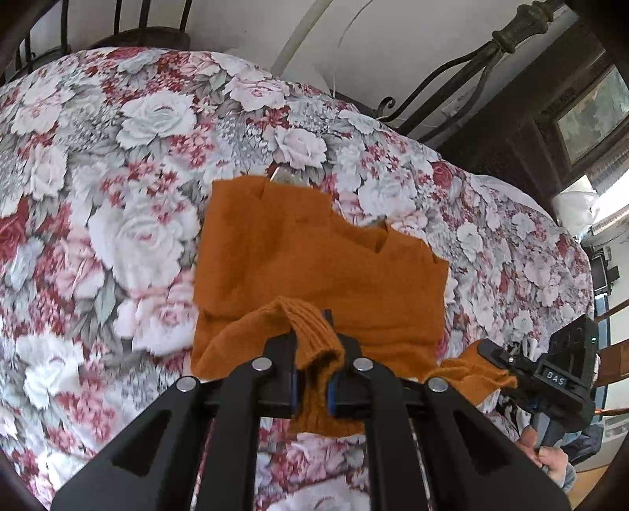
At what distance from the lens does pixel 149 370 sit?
159 millimetres

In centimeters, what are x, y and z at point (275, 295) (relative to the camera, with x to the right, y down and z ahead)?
(-3.3, 3.4, 22.5)

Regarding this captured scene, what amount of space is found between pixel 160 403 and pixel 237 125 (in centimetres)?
28.0

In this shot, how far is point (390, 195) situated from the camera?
1.071 feet

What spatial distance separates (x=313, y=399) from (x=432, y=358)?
26.4 cm

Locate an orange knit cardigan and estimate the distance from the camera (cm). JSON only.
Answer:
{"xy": [315, 252], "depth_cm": 25.0}

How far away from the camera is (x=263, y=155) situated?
0.259 m

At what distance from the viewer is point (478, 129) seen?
55.7 cm

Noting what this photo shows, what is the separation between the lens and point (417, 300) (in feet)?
0.987

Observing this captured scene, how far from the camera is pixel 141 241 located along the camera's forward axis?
18.4cm

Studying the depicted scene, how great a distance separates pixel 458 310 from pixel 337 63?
2.319 ft

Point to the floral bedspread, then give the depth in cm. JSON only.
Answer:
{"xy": [118, 157], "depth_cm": 18.0}

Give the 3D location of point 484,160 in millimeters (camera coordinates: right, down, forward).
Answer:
(539, -305, 564)

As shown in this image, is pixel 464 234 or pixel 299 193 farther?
pixel 464 234

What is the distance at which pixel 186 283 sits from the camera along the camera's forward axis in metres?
0.204

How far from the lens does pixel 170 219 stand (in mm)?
204

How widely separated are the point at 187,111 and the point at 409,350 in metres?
0.400

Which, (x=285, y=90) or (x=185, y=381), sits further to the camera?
(x=285, y=90)

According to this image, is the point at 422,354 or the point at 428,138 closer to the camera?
the point at 422,354
